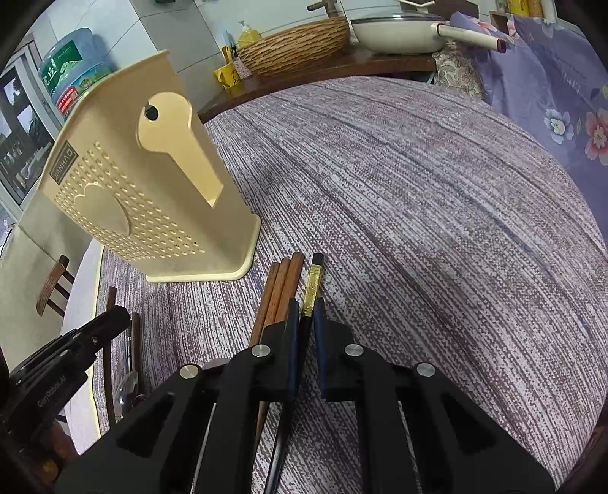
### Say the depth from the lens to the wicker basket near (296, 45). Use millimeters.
Looks like 455mm.

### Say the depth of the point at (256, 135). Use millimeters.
Looks like 309mm.

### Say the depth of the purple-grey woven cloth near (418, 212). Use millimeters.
Looks like 150mm.

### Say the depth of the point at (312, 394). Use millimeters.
Looks like 105mm.

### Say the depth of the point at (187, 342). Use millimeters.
Looks like 146mm.

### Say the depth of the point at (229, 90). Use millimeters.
Looks like 726mm.

